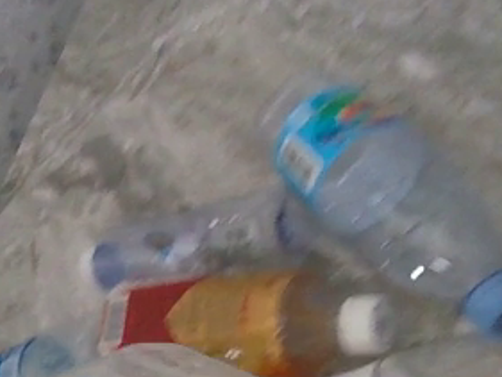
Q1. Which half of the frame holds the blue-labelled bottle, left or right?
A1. Right

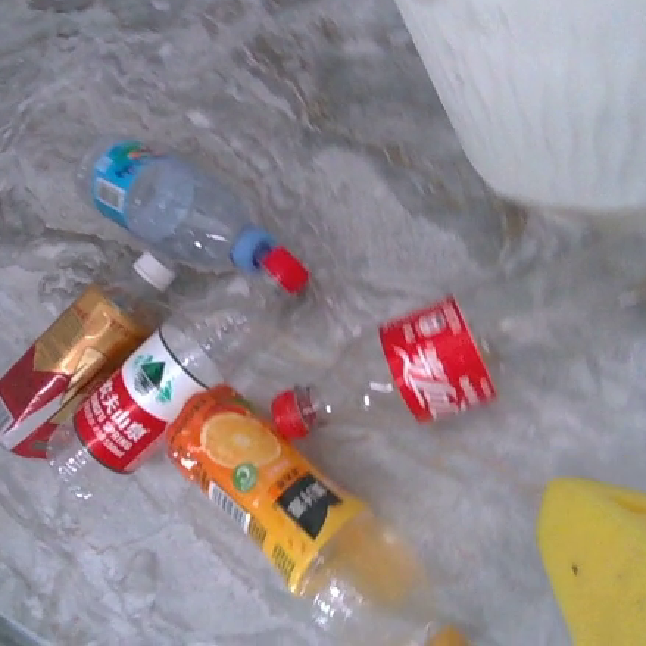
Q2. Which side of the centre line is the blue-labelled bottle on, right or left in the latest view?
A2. Left

